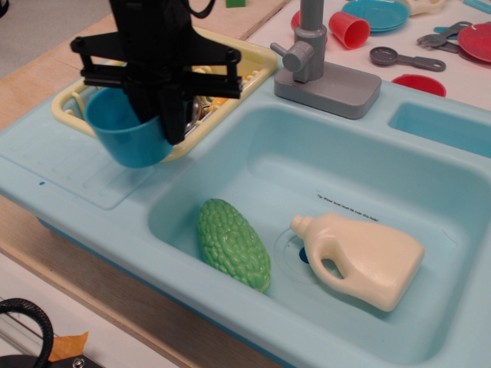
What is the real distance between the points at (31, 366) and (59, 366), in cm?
1.6
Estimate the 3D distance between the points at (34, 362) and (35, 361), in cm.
0.1
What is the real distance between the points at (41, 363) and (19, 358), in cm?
1.4
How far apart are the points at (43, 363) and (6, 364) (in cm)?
2.1
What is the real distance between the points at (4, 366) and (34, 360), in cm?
1.6
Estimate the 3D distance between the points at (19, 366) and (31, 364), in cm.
0.6
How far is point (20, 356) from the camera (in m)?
0.268
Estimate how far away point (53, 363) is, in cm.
26.4
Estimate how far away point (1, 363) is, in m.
0.265
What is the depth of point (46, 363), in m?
0.264
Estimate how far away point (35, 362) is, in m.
0.265
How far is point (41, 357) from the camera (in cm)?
26.7
